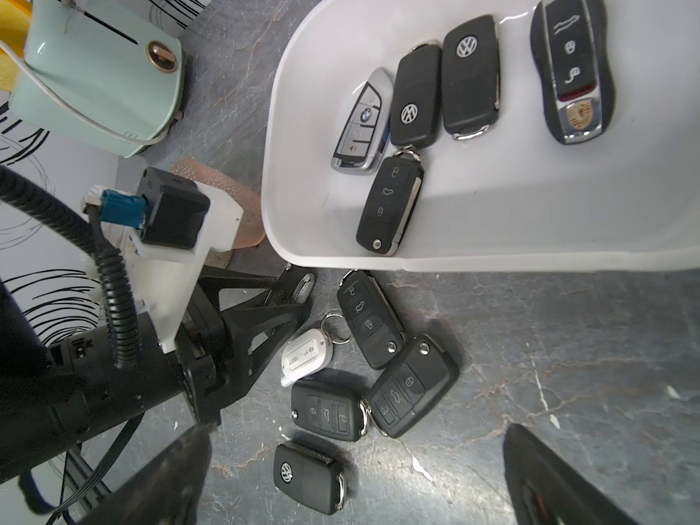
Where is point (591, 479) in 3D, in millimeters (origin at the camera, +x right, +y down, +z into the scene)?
(115, 96, 140)

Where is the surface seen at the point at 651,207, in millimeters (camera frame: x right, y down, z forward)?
(139, -24, 134)

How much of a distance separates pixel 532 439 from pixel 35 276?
84.6cm

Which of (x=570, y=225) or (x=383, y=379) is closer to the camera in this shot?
(x=570, y=225)

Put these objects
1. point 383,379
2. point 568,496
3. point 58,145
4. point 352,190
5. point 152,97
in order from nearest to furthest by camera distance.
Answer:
point 568,496 < point 383,379 < point 352,190 < point 152,97 < point 58,145

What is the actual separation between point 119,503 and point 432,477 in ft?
0.571

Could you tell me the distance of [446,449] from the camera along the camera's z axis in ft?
0.598

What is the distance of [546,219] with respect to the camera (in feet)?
0.523

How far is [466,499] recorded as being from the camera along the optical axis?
6.78 inches

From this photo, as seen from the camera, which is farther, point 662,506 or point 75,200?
point 75,200

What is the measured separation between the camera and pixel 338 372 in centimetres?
23.9

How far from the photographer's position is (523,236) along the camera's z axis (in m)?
0.165

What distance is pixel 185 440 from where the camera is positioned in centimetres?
8.4

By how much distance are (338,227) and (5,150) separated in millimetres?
742

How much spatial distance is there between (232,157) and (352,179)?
0.662 feet

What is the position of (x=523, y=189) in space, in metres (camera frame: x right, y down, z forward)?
(0.098, -0.038, 0.167)

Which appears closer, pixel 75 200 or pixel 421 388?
pixel 421 388

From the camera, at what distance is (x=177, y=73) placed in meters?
0.446

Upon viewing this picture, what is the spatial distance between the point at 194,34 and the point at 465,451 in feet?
2.060

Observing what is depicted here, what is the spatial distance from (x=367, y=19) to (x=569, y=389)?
24.4 centimetres

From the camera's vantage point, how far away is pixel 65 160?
25.23 inches

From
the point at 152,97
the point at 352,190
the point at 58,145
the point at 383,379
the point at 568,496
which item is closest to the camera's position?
the point at 568,496

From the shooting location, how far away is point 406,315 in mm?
209
